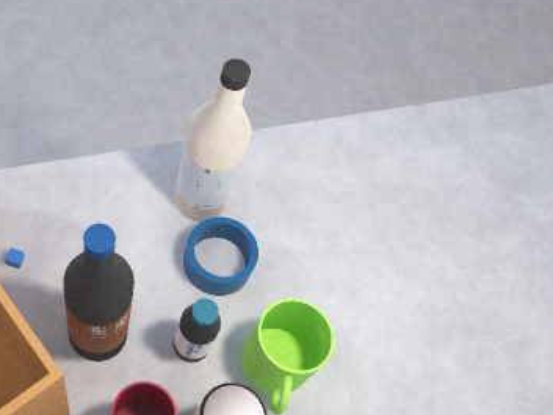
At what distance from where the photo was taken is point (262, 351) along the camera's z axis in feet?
2.77

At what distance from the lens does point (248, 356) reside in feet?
2.96

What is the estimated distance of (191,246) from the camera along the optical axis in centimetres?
94.8

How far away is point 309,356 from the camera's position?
0.95 meters

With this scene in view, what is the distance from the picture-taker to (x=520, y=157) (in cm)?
118.6

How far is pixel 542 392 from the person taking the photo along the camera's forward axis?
3.350 ft

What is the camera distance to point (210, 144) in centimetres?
84.9

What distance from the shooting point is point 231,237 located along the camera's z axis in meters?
1.00
